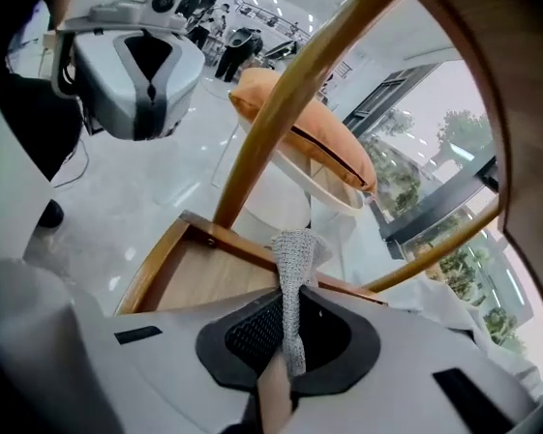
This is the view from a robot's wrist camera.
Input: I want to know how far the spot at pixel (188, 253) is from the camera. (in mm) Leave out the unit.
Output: 109
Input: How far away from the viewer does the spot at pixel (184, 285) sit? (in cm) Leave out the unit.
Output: 9.5
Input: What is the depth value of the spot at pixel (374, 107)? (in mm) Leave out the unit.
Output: 1432
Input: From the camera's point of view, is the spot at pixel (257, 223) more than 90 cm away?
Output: No.
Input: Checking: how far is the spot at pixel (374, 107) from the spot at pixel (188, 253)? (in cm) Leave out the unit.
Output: 249.8
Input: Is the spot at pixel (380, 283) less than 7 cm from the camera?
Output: No.
